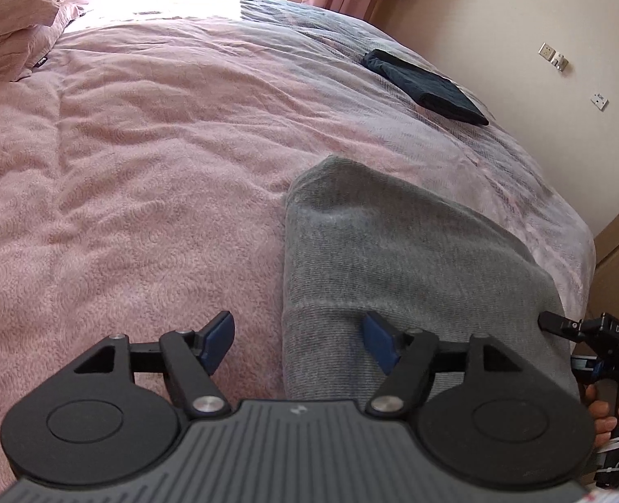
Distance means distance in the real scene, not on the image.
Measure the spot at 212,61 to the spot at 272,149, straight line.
22.3 cm
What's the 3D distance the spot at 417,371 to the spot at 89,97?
42.2 cm
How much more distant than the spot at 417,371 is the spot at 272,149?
22.4 cm
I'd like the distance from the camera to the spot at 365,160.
34.1 cm
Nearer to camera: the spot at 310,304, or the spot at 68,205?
the spot at 310,304
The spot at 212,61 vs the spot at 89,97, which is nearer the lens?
the spot at 89,97
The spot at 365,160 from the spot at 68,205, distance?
31.3 cm
